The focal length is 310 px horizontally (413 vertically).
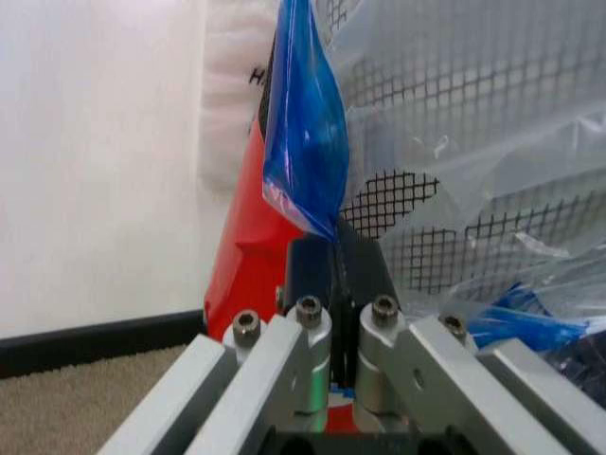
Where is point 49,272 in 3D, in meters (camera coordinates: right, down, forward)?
(-0.324, 0.042, 0.391)

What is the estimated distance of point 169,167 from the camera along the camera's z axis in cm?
40.3

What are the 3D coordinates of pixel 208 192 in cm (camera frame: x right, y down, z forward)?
(-13.2, -3.8, 43.6)

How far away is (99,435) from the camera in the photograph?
40.2 cm

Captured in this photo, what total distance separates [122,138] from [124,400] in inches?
10.90

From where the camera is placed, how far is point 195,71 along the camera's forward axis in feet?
1.216

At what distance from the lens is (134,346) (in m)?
0.477

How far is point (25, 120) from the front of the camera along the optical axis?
1.066 feet

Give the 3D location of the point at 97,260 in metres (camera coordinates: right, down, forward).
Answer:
(-0.275, 0.031, 0.410)

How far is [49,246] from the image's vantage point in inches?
14.97

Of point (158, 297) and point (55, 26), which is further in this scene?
point (158, 297)

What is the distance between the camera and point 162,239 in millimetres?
437

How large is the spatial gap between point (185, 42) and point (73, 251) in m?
0.247

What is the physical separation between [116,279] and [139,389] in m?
0.128

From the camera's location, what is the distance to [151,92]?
36.3 cm

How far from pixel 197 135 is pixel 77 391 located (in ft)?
1.053

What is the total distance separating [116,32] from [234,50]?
12.4cm

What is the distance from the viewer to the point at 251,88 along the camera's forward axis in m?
0.387

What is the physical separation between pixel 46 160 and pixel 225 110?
20.5cm

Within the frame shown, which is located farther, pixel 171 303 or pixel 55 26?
pixel 171 303
